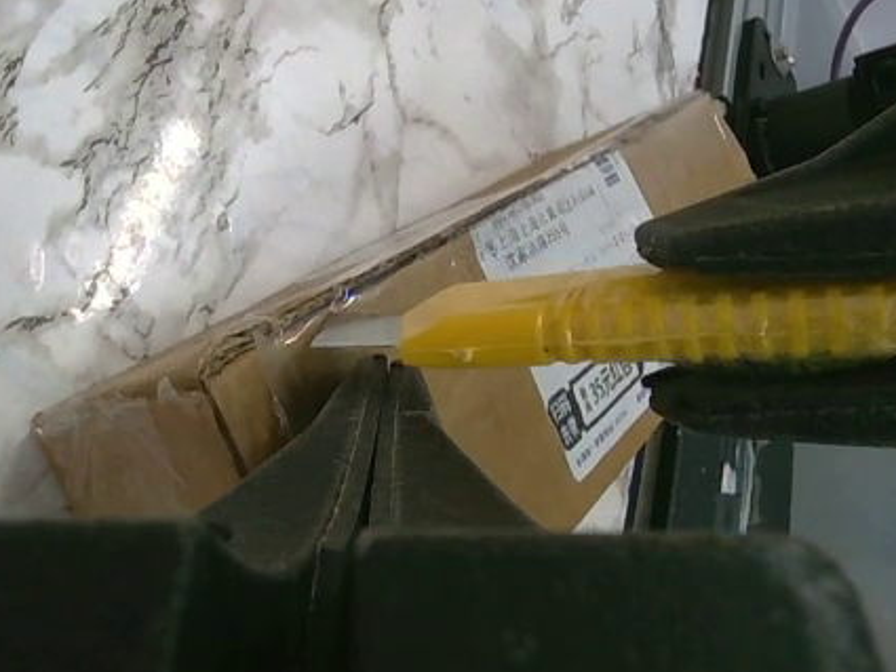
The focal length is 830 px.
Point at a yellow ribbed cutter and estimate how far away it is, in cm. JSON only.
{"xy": [620, 312], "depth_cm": 10.2}
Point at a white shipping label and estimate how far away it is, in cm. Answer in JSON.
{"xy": [574, 224], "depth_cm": 21.0}
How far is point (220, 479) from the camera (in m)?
0.133
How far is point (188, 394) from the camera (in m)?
0.132
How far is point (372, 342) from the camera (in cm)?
14.3
